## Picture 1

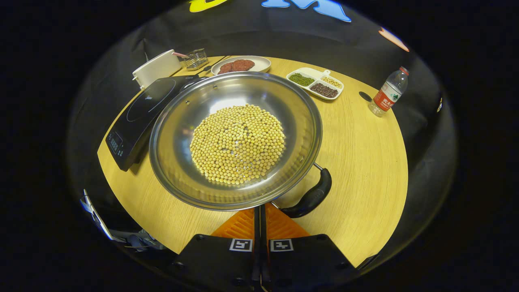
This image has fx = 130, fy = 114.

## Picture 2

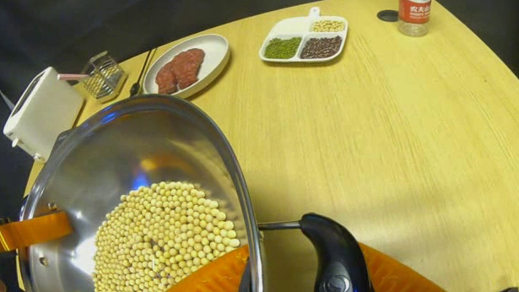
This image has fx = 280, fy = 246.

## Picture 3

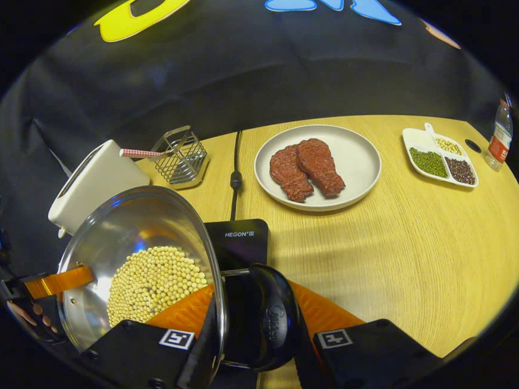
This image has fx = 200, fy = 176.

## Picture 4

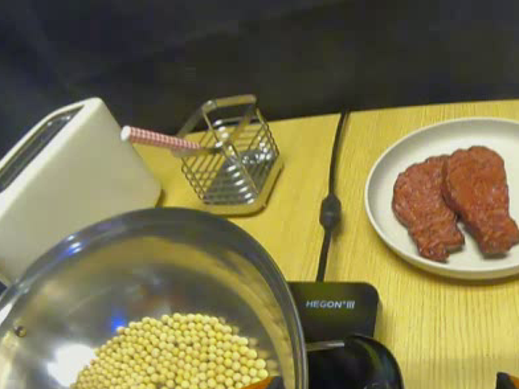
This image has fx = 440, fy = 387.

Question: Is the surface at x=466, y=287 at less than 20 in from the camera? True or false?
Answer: True

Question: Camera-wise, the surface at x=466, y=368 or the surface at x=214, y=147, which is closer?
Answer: The surface at x=466, y=368

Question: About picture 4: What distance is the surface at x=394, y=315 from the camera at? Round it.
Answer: Roughly 12 in

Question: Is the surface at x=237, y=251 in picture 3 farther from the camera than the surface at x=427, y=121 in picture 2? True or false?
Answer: False

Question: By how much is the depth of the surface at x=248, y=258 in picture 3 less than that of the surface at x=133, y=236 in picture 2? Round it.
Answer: 1 in

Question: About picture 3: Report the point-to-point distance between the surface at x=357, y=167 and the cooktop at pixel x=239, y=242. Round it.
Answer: Roughly 9 in

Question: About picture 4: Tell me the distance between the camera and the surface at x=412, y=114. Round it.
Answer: Roughly 21 in

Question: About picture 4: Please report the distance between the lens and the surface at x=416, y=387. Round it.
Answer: Roughly 10 in

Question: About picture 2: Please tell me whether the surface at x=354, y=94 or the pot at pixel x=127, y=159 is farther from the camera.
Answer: The surface at x=354, y=94

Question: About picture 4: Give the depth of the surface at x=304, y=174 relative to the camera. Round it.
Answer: Roughly 19 in

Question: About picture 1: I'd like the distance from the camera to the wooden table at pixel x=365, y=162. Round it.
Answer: Roughly 8 in

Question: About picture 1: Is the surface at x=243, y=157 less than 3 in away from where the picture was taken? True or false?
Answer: False

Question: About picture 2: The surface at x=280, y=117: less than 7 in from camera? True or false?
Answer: False

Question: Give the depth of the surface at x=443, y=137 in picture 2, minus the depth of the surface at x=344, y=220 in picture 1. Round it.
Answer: 5 in

